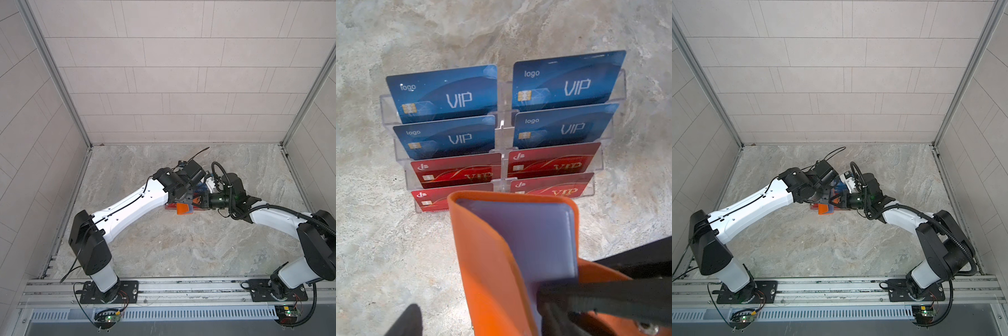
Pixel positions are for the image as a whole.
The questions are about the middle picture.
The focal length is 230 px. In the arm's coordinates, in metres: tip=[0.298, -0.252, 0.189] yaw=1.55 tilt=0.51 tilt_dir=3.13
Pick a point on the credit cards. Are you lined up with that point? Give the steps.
Credit cards: pixel (567, 82)
Where the gripper would land: (479, 236)
Gap right in the image: about 0.072 m
Gap up in the image: about 0.133 m
Image right, in the arm's axes = (cos(yaw), sin(yaw)) = (cos(1.55), sin(1.55)) = (0.021, 1.000)
Image up, in the arm's axes = (-sin(yaw), cos(yaw)) = (-1.000, 0.021)
Move = gap right * image right + gap up * image up = 0.072 * (0.021, 1.000) + 0.133 * (-1.000, 0.021) = (-0.131, 0.075) m
New position = tip + move = (0.298, -0.252) + (-0.131, 0.075) = (0.167, -0.177) m
Distance to move = sqrt((-0.131)^2 + 0.075^2) = 0.151 m
Lined up (within 0.02 m)? 0.151 >= 0.02, so no
